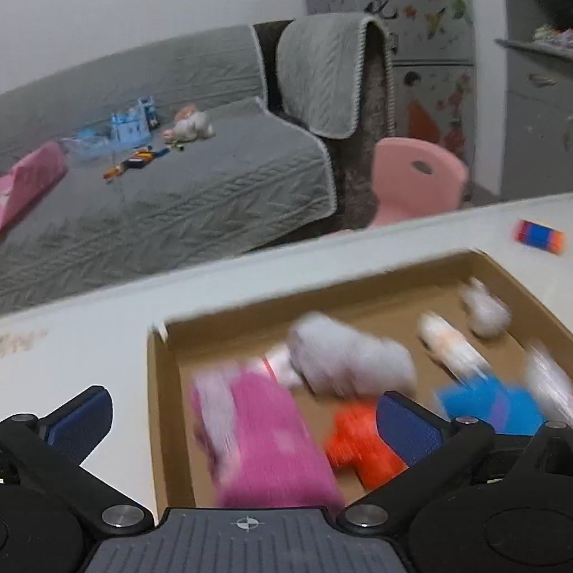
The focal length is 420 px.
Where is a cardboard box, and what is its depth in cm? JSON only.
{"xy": [171, 410], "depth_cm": 29.5}
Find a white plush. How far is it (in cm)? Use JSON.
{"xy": [351, 358], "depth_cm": 27.8}
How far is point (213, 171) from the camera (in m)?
1.031
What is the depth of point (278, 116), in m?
1.361
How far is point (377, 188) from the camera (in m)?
0.899
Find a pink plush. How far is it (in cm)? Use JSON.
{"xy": [265, 449], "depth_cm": 20.5}
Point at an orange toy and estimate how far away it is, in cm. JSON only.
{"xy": [359, 443], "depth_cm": 24.2}
